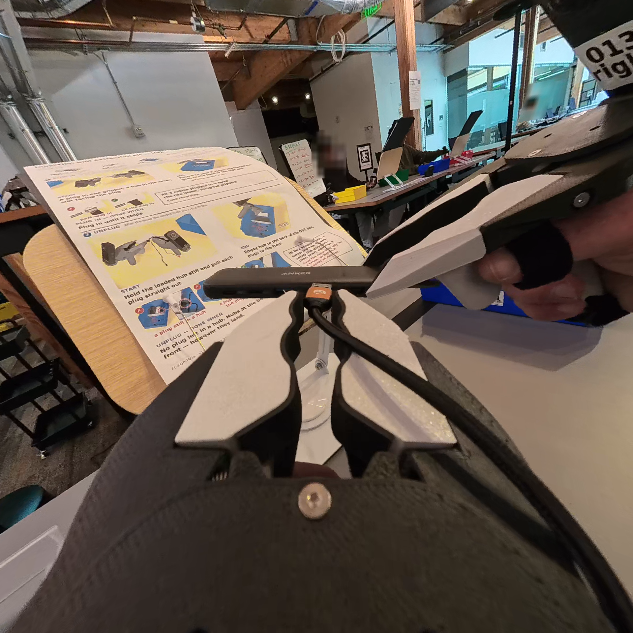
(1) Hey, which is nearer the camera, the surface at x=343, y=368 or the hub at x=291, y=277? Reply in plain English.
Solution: From the camera's viewpoint, the closer of the surface at x=343, y=368 and the hub at x=291, y=277 is the surface at x=343, y=368.
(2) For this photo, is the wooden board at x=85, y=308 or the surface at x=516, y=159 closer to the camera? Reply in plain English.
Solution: Comparing the wooden board at x=85, y=308 and the surface at x=516, y=159, the smaller distance from the camera belongs to the surface at x=516, y=159.
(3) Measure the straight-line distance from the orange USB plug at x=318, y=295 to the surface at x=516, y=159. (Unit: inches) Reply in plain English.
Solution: distance from the orange USB plug at x=318, y=295 to the surface at x=516, y=159 is roughly 5.5 inches
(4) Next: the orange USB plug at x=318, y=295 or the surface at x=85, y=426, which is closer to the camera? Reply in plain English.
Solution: Out of the orange USB plug at x=318, y=295 and the surface at x=85, y=426, closest to the camera is the orange USB plug at x=318, y=295.
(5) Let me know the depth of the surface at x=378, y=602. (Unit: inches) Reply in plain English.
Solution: The distance from the camera to the surface at x=378, y=602 comes out to 1.5 inches.
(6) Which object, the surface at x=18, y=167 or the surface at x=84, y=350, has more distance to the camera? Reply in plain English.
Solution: Between the surface at x=18, y=167 and the surface at x=84, y=350, the more distant from the lens is the surface at x=18, y=167.
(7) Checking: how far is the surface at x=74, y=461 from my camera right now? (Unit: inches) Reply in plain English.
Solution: The camera is separated from the surface at x=74, y=461 by 58.0 inches.
